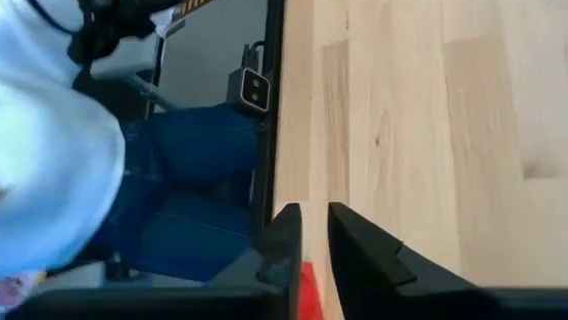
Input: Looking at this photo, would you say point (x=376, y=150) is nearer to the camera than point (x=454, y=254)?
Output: No.
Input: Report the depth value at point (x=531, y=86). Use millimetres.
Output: Approximately 255 mm.
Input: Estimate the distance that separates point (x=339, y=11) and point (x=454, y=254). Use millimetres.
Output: 283 mm
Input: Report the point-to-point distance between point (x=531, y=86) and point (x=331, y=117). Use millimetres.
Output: I'd say 173 mm.
